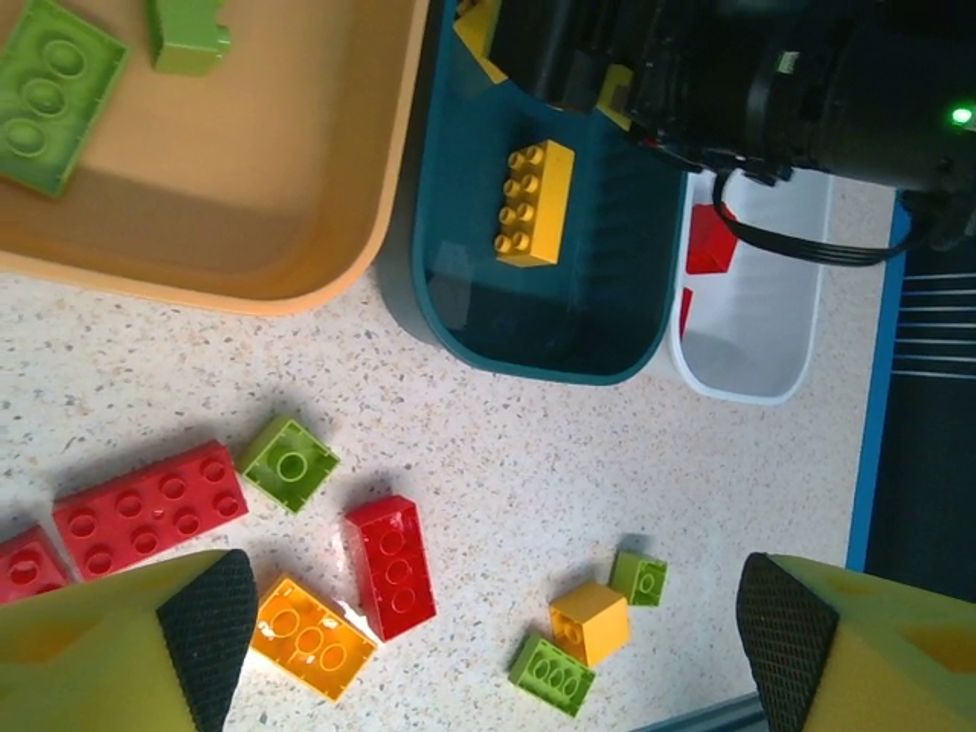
If the red lego seen at 127,519 were mistakenly moved to exactly where the yellow-orange lego seen at 540,168 is, would it shift to the right or left? -> right
If you flipped this picture across its vertical axis, on which side of the green brick seen at 543,671 would the red lego seen at 127,519 be: right or left? -> right
When painting this scene from back to front, would the green brick seen at 543,671 be painted before the red lego seen at 127,519? -> yes
